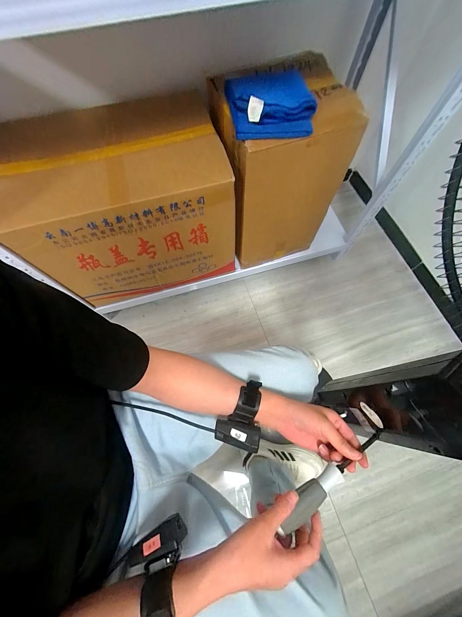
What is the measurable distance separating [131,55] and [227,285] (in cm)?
79.5

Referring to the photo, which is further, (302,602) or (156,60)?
(156,60)

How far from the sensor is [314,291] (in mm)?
1145

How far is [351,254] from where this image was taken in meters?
1.240

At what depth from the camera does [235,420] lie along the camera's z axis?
372 millimetres

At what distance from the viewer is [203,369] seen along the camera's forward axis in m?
0.391

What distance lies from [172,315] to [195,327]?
12.1 cm

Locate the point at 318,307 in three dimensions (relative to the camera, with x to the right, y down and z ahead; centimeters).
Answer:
(40.3, -0.3, 110.3)

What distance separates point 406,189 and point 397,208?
0.314 ft

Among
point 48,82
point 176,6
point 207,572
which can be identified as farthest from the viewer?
point 48,82

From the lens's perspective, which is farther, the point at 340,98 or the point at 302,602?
the point at 340,98

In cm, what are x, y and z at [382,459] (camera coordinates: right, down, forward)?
(57.5, 57.2, 90.9)

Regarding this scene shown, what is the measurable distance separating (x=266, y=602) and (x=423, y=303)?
3.881 feet

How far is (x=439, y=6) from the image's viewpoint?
0.730 meters

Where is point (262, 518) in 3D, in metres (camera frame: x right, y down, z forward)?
(0.039, 0.256, 0.294)

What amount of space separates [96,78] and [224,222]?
1.797 feet

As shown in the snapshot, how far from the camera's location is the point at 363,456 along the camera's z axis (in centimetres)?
33.6

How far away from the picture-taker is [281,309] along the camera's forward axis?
1.107 m

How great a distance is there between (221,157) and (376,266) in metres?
0.961

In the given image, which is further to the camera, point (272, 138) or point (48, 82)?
point (48, 82)

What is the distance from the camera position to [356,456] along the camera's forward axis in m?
0.336

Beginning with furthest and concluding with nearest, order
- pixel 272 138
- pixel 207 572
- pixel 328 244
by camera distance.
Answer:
pixel 328 244 → pixel 272 138 → pixel 207 572

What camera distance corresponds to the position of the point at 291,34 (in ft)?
1.801
